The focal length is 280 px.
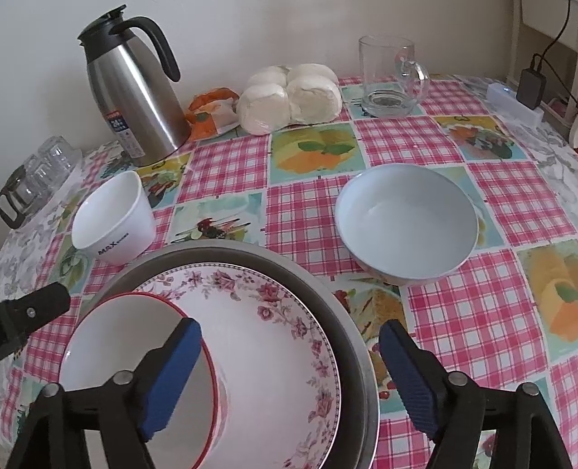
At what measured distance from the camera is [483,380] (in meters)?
0.153

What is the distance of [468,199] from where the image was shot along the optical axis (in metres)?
0.191

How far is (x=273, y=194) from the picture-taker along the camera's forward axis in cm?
31.3

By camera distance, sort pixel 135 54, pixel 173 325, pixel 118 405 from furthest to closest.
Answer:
pixel 135 54 → pixel 173 325 → pixel 118 405

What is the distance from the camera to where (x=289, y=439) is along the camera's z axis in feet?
0.447

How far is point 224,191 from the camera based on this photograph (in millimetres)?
333

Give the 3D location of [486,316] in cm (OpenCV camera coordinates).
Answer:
(16.5, 6.6, 18.2)

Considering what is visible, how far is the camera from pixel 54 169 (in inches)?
18.12

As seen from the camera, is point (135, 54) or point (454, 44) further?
point (454, 44)

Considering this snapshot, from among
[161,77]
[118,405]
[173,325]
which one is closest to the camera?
[118,405]

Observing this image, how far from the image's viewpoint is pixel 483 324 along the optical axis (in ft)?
0.587

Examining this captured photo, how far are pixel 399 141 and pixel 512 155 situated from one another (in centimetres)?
17.0

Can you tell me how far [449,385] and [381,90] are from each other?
39.4cm

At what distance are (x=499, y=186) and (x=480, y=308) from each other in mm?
162

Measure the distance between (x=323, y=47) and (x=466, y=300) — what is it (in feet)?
1.694

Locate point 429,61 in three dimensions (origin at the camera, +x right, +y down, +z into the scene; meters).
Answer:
(0.306, -0.383, 0.467)

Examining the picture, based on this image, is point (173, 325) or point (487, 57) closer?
point (173, 325)

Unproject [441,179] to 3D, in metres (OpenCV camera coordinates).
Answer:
(0.132, -0.049, 0.212)

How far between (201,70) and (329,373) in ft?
1.913

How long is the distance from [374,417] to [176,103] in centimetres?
49.8

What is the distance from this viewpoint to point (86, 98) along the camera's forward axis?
48.0cm

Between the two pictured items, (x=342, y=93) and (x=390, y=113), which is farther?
(x=342, y=93)

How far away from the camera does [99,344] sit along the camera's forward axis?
13.7cm
